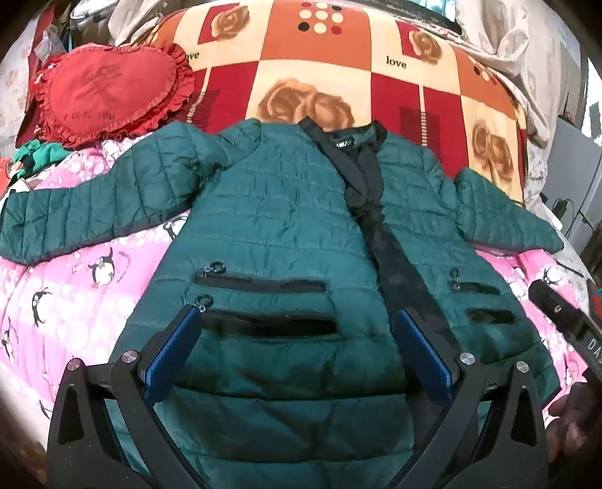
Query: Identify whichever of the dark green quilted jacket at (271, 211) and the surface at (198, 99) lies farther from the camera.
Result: the surface at (198, 99)
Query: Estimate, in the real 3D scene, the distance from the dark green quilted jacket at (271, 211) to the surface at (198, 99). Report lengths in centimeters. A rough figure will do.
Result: ~40 cm
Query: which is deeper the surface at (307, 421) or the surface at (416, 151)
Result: the surface at (416, 151)
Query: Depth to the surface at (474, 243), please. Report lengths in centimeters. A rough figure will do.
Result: ~35 cm
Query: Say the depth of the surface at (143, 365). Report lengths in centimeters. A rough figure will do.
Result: ~6 cm
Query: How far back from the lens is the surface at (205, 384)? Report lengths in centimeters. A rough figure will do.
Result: ~11 cm
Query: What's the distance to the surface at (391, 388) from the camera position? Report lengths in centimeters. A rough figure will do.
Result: ~12 cm
